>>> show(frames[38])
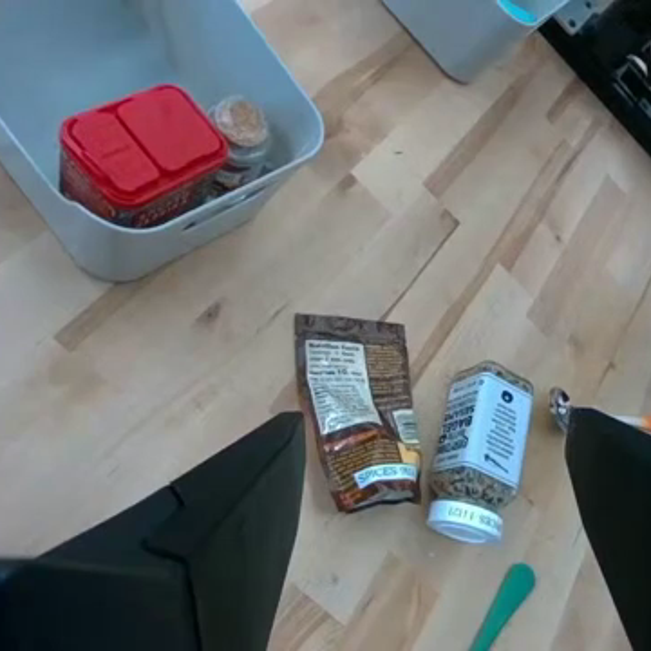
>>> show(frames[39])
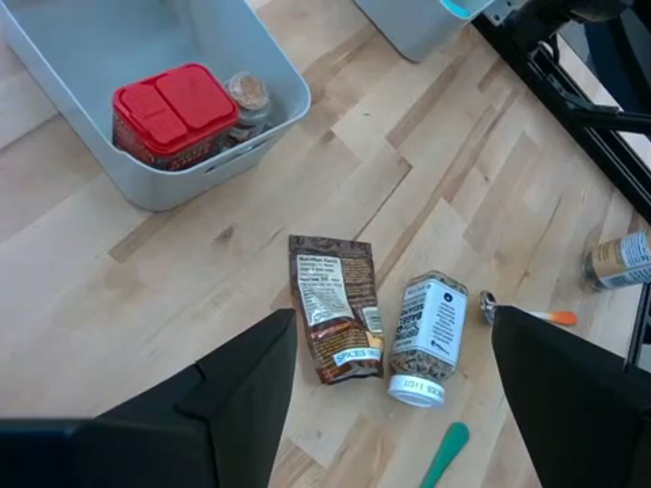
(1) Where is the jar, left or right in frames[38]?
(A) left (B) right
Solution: (B) right
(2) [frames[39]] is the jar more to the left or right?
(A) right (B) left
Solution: (A) right
